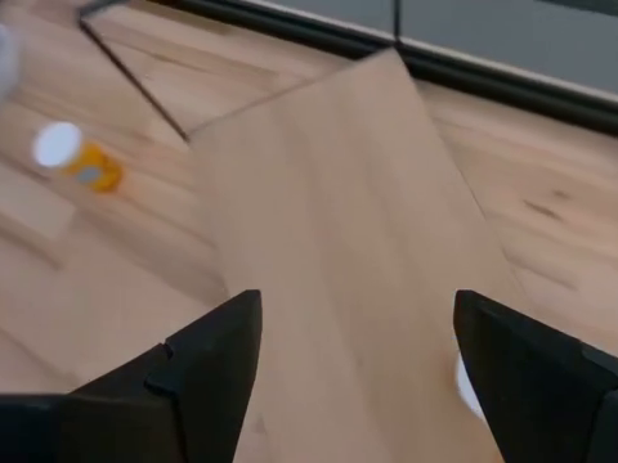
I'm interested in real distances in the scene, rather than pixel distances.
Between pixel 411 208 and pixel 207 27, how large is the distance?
330 millimetres

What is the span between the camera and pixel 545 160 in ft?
1.123

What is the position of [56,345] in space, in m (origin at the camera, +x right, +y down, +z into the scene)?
(-0.232, 0.105, 0.387)

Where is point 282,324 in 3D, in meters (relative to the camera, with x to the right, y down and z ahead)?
(-0.019, 0.067, 0.300)

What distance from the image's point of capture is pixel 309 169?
0.336 metres

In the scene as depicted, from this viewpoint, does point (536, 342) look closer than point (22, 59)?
Yes

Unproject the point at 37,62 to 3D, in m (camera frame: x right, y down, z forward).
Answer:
(-0.330, -0.207, 0.516)

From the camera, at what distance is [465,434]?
252 mm

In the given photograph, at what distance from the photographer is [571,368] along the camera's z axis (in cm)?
6.3

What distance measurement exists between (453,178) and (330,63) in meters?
0.192

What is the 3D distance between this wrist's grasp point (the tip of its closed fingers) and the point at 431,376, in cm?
18.8

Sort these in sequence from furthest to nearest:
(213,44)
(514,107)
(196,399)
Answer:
(213,44), (514,107), (196,399)

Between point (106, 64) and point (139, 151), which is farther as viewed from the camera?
point (106, 64)

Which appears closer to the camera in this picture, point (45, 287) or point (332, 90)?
point (332, 90)

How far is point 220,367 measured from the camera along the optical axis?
0.245 ft

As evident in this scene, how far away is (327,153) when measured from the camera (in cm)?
33.7

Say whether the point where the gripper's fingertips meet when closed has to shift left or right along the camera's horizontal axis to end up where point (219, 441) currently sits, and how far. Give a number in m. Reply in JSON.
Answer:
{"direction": "left", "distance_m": 0.030}

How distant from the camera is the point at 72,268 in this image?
0.409m

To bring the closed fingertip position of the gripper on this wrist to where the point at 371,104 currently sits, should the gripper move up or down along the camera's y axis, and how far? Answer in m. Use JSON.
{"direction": "up", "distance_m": 0.124}

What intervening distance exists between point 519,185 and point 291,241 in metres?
0.195

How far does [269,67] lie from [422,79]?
0.157 meters

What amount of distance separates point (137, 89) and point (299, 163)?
0.246m

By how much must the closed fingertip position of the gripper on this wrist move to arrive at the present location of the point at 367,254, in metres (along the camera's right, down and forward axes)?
(0.029, -0.003, 0.195)

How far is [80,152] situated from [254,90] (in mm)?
174

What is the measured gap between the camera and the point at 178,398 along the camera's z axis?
0.059m

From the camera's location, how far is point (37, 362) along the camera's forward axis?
0.385 m

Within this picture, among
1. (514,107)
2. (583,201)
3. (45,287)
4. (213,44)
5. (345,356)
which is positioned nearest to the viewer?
(345,356)
